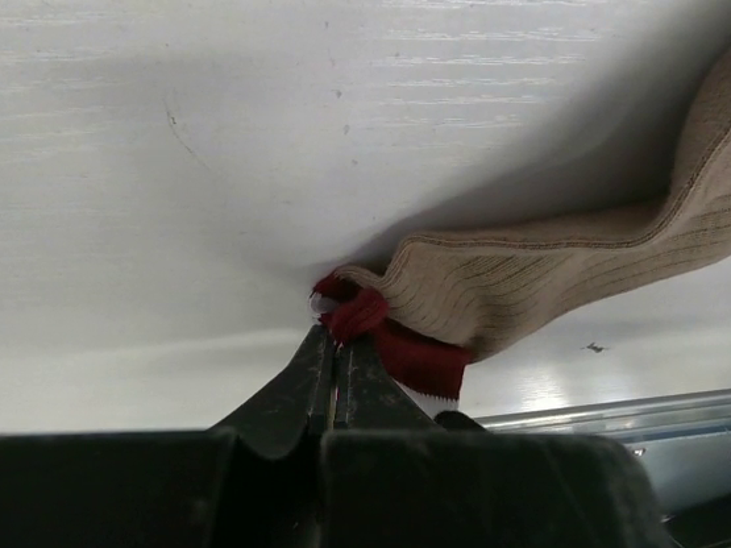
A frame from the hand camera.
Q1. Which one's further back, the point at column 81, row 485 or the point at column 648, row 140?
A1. the point at column 648, row 140

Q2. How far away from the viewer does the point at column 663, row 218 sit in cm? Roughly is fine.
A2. 12 cm

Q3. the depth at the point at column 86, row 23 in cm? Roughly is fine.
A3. 8 cm

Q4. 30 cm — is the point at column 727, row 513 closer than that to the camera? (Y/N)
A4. N

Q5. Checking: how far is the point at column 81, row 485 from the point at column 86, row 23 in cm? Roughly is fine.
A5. 7 cm

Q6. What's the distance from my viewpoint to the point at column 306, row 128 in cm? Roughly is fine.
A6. 10 cm

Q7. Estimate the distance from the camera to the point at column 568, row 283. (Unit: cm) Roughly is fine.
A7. 15 cm

